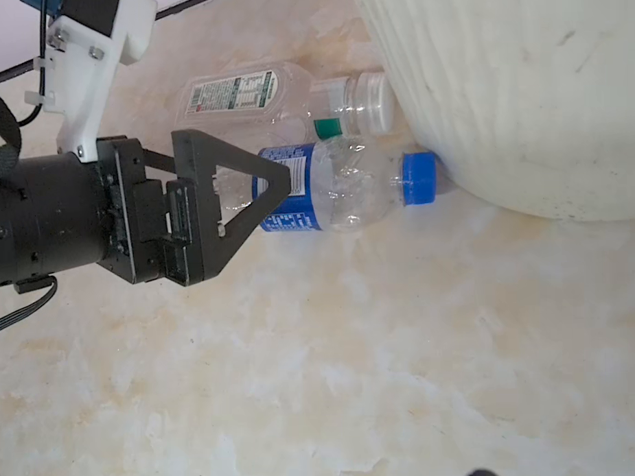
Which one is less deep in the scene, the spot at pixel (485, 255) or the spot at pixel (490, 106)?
the spot at pixel (490, 106)

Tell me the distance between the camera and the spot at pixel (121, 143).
about 7.8 inches

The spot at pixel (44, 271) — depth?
about 8.1 inches

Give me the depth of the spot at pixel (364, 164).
about 12.2 inches

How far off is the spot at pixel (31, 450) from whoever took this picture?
about 14.2 inches

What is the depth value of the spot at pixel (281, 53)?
about 16.7 inches

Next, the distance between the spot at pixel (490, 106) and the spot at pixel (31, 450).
about 16.3 inches

